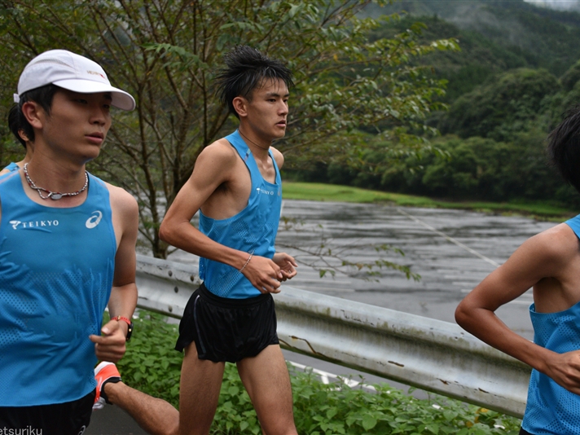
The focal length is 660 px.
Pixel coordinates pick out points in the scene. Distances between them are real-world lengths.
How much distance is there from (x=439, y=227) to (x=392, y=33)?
31836mm

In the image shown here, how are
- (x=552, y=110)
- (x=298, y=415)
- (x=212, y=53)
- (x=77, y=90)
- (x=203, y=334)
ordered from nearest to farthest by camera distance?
1. (x=77, y=90)
2. (x=203, y=334)
3. (x=298, y=415)
4. (x=212, y=53)
5. (x=552, y=110)

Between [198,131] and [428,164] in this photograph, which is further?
[428,164]

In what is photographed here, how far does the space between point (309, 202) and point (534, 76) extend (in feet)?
89.6

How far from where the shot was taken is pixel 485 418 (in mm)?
3933

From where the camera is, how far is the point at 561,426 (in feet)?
7.19

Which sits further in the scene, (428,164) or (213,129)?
(428,164)

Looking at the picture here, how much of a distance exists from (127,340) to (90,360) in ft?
0.55

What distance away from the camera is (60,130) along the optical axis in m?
2.15

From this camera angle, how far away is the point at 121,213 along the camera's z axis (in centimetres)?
243

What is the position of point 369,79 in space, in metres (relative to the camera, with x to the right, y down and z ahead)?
(0.77, -1.33, 6.35)

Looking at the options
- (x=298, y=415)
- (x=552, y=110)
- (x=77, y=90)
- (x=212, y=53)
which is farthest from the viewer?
(x=552, y=110)

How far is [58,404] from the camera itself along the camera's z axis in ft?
7.20

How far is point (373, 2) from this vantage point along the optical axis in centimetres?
641

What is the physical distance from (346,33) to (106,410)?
346cm

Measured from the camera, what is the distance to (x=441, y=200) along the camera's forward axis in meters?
64.5

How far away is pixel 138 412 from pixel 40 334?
1.47m

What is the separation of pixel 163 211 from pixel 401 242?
24949 millimetres

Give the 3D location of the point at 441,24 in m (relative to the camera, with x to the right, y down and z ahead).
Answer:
(16.47, -21.08, 71.69)

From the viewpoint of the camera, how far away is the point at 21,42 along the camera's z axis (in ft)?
18.6

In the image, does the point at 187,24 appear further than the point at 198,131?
No

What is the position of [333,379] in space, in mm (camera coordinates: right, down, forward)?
(548, 2032, 8296)

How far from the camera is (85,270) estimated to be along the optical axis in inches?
87.7
